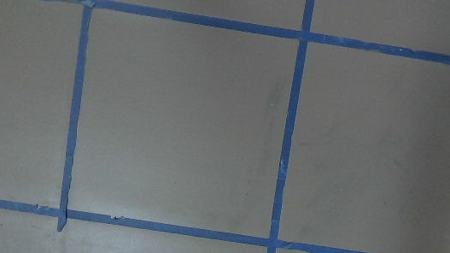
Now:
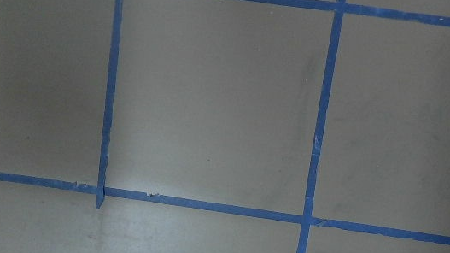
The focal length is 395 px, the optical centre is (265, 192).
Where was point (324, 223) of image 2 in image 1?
[289, 246]
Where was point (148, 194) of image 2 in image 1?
[112, 217]
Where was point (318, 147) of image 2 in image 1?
[283, 171]
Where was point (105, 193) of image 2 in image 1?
[67, 216]
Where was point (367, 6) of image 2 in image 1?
[331, 36]
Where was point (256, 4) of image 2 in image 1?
[223, 31]
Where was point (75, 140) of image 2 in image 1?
[37, 162]
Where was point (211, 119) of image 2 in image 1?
[177, 142]
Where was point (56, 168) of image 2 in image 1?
[16, 190]
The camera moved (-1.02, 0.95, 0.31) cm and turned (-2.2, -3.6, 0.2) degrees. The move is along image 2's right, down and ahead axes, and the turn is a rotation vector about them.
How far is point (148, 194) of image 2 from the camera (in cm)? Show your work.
Match in image 1: (112, 217)
Lens distortion: small
Corrected for the turn = (112, 217) rotated by (2.2, 3.6, -0.2) degrees = (140, 202)
Shift in x = 140 − 148 = -8 px, too small to triangulate
Depth by eye ≈ 46.6 cm
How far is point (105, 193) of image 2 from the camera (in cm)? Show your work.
Match in image 1: (67, 216)
Lens distortion: small
Corrected for the turn = (67, 216) rotated by (2.2, 3.6, -0.2) degrees = (97, 201)
Shift in x = 97 − 105 = -8 px, too small to triangulate
Depth by eye ≈ 46.8 cm
